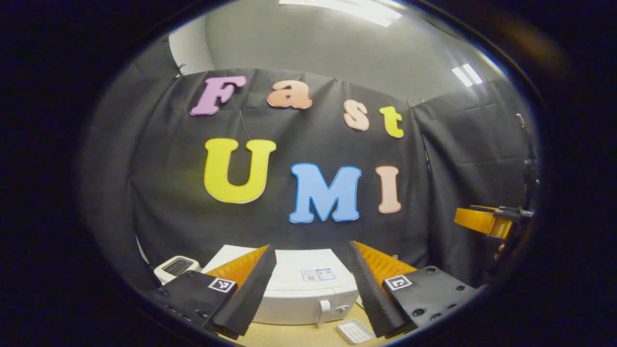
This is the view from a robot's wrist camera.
Input: Guess how far the surface at (207,248) is from the lens. I need it in mm.
Output: Estimated at 520 mm.
Input: Guess how far the surface at (258,193) is from the lens. I need it in mm.
Output: About 651 mm.
Input: I want to know how far the surface at (251,170) is from the camera. I need it in mm.
Output: Depth: 660 mm.
Input: Depth comparison between the surface at (265,147) and the surface at (403,126): which is farther?
Output: Farther: the surface at (403,126)
Input: Is the distance from the camera to the surface at (250,166) smaller than the distance from the camera to the surface at (351,73)?
Output: Yes
Input: For the log: distance between the surface at (250,166) and the surface at (258,193) in mm?
Output: It comes to 149 mm.
